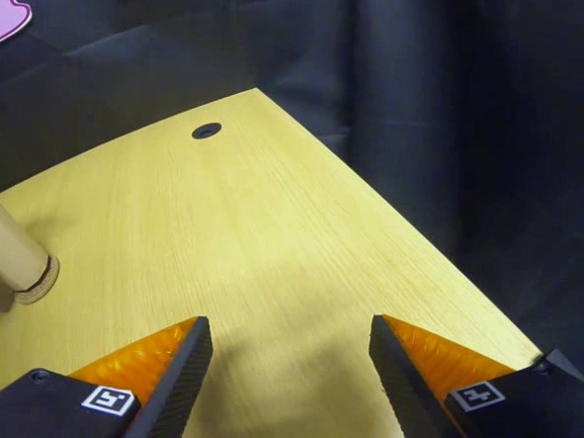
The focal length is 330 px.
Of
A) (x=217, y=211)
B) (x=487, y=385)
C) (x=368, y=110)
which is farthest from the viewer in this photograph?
(x=368, y=110)

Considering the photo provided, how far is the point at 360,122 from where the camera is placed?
587 mm

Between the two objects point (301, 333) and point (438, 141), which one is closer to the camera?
point (301, 333)

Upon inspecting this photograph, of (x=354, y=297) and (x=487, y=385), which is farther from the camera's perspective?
(x=354, y=297)

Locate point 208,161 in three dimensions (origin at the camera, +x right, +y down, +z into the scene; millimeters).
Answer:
(-117, -89, 425)

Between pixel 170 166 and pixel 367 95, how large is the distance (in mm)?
376

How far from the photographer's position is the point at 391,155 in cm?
57.6

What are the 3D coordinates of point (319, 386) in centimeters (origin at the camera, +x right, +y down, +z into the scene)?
(1.9, 12.7, 18.7)

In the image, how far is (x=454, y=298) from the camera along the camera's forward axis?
0.208 m

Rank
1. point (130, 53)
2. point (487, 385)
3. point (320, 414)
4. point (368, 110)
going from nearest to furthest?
point (487, 385)
point (320, 414)
point (130, 53)
point (368, 110)

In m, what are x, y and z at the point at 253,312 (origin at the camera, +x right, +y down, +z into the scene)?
(-0.029, 0.084, 0.240)

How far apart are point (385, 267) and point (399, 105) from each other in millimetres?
391

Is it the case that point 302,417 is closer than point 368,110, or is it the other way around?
point 302,417

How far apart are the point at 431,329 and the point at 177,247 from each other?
0.812 ft

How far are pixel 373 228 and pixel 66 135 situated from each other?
1.957 ft

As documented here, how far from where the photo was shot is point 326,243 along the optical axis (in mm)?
279

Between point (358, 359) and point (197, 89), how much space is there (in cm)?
57.5

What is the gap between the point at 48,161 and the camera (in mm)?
521

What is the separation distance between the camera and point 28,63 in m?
0.347

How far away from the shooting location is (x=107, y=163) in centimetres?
48.8

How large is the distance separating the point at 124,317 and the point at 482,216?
0.554m

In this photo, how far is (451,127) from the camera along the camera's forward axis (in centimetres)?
46.5

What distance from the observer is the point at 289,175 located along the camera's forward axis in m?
0.365
